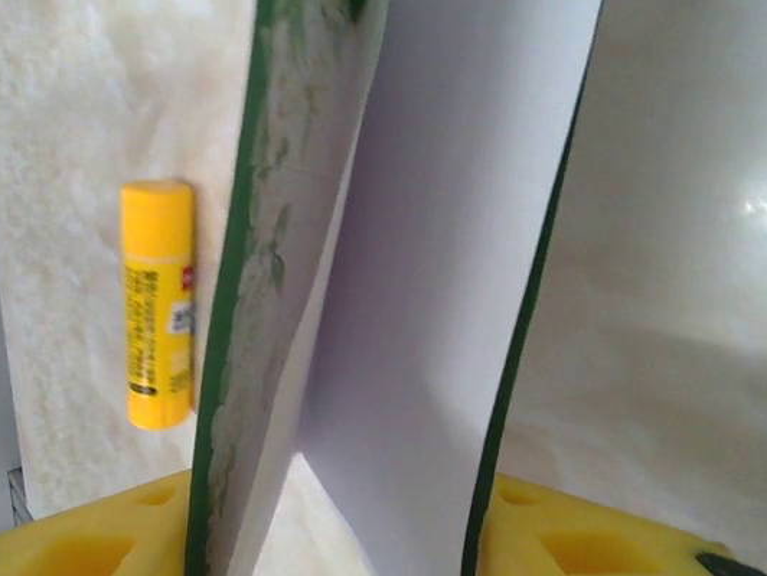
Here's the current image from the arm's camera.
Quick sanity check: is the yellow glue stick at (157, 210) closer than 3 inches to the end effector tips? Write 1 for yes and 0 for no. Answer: 0
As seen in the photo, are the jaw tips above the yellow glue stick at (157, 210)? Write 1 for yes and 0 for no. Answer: 0
